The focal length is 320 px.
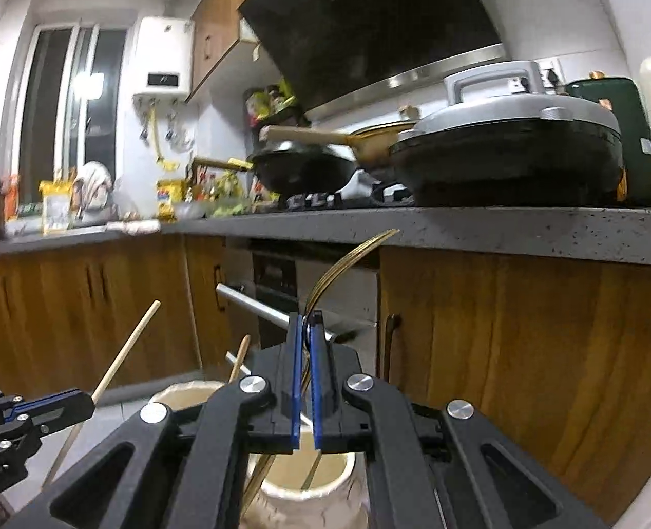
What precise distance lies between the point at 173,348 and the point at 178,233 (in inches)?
20.35

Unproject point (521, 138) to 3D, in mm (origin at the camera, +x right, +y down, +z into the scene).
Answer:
(165, -100, 211)

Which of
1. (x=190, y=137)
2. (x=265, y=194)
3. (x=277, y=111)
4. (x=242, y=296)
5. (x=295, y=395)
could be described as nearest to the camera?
(x=295, y=395)

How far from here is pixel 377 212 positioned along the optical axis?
380 millimetres

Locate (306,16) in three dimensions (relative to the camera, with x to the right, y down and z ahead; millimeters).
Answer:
(-49, -874, 867)

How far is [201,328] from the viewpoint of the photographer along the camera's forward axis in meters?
1.22

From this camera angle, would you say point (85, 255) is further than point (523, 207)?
Yes

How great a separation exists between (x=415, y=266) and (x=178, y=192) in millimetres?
1480

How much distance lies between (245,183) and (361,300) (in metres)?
1.44

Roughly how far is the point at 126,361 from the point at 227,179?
1039 mm

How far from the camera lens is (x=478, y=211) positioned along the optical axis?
0.28m

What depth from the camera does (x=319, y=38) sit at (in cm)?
92.5

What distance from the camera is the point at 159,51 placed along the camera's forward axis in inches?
52.75

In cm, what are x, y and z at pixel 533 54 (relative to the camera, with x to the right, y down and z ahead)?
(58.6, -55.4, 57.7)

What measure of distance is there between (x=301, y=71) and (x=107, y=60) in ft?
4.82

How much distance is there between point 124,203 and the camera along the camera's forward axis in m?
1.42

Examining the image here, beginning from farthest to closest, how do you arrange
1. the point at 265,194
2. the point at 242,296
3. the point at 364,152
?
the point at 265,194
the point at 242,296
the point at 364,152

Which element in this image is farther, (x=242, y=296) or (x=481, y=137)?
(x=242, y=296)

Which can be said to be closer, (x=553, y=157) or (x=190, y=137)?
(x=553, y=157)

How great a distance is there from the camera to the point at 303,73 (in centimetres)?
109.1

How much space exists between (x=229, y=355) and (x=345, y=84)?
1005 millimetres

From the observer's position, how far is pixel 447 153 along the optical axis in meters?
0.26

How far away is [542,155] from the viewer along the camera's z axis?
8.22 inches
